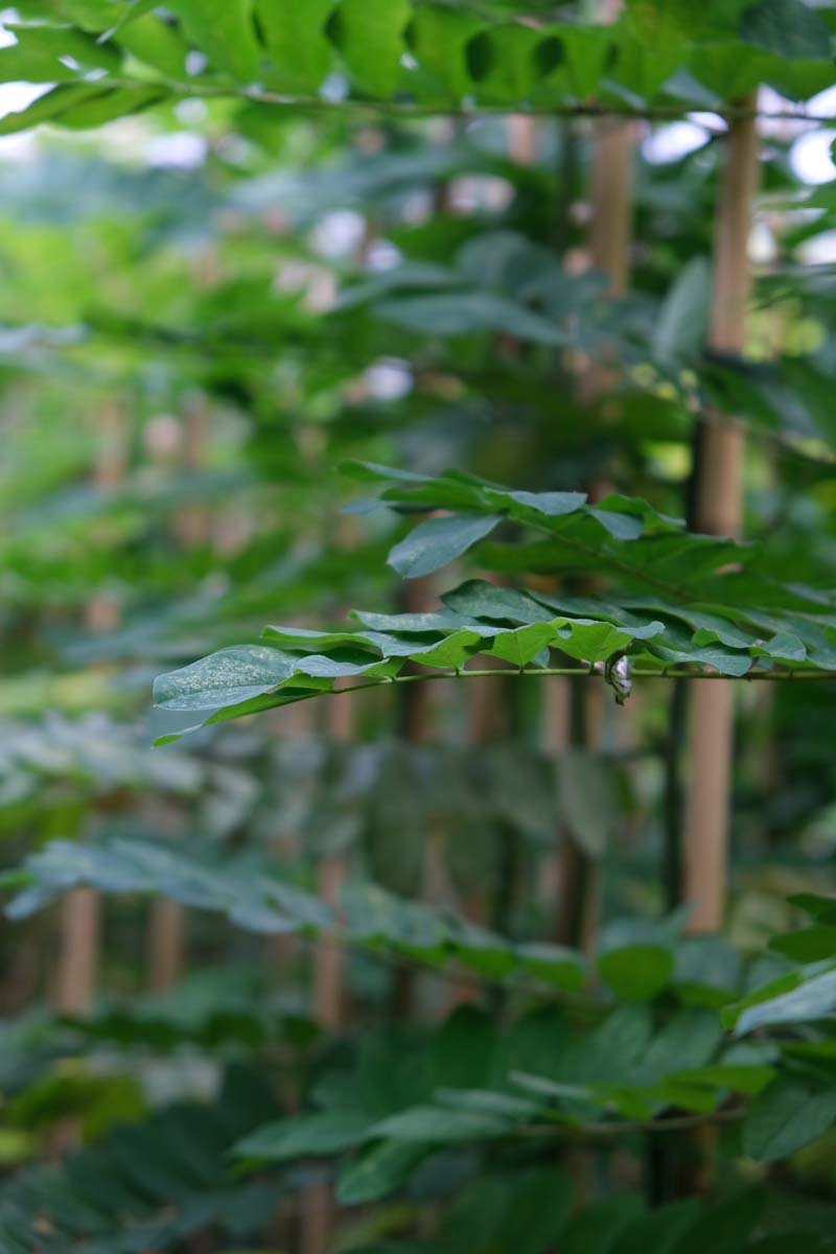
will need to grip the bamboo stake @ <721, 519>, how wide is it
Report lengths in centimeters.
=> 2.7
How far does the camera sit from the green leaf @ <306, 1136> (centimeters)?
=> 102.7
